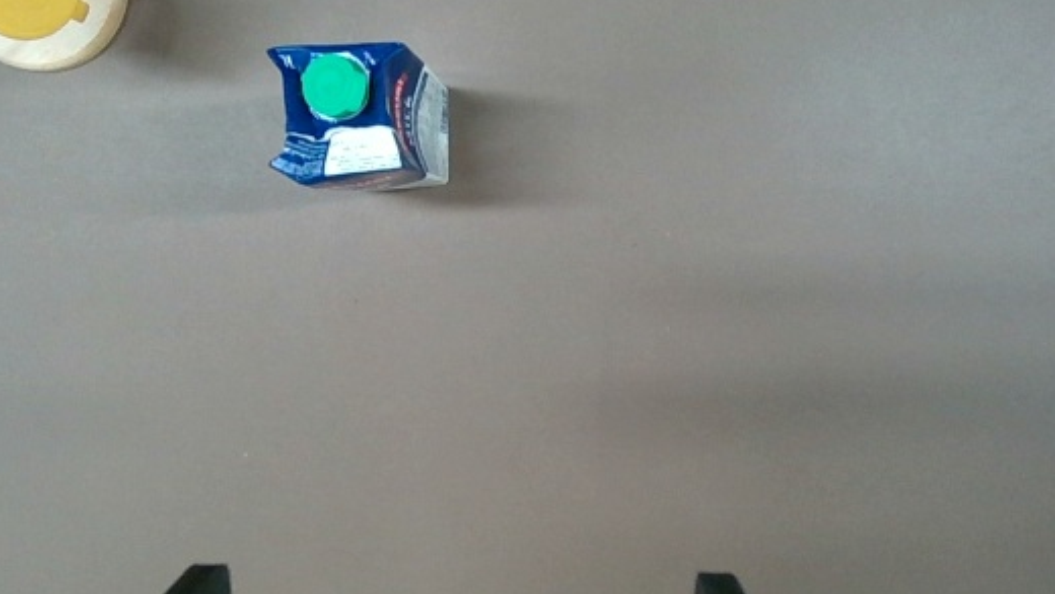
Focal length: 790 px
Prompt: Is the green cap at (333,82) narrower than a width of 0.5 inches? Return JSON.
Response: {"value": false}

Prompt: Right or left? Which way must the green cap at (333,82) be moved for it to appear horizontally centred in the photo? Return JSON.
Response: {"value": "right"}

